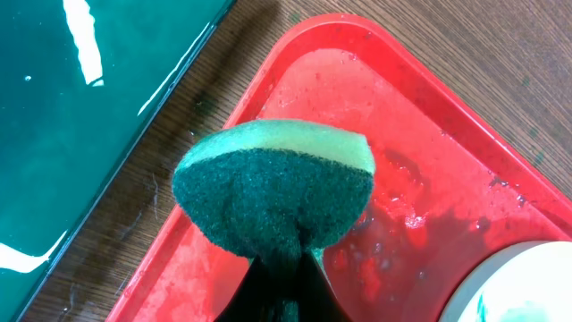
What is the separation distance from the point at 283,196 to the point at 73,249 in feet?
0.44

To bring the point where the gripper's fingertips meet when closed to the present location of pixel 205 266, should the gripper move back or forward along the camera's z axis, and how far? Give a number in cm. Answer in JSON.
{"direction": "forward", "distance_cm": 7.1}

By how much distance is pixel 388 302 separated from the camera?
0.675ft

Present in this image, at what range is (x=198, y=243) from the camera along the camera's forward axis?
16.3cm

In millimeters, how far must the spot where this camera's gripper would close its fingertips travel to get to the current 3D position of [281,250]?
20

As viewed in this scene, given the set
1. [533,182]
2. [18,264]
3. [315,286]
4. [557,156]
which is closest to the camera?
[315,286]

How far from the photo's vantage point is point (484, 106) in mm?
210

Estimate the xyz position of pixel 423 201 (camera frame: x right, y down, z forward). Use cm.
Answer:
(9.5, 2.8, 20.1)

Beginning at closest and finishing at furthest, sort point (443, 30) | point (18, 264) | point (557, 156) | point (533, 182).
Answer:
point (18, 264) → point (443, 30) → point (533, 182) → point (557, 156)

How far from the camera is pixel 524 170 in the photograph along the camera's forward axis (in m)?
0.21

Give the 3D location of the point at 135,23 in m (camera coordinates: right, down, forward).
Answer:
(-0.073, -0.067, 0.139)

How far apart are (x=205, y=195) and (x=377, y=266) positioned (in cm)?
16.1

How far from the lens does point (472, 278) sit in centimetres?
22.2

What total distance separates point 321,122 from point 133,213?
11.5 cm

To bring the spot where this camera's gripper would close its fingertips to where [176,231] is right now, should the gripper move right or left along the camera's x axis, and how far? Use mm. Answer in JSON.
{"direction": "left", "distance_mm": 57}

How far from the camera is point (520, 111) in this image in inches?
8.65

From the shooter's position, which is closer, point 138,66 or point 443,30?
point 138,66

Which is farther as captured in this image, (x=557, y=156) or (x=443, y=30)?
(x=557, y=156)

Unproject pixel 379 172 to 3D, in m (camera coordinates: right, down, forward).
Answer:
(0.060, 0.007, 0.188)

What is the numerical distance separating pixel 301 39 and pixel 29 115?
0.14 m

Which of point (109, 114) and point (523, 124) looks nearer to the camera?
point (109, 114)

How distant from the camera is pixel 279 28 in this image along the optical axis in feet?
0.53

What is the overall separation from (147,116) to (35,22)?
6.0 cm

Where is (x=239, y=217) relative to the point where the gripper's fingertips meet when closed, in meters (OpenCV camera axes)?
(-0.011, -0.019, -0.019)

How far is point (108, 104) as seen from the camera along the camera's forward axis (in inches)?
5.52

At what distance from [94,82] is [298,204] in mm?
123

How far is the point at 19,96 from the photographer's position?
0.13 m
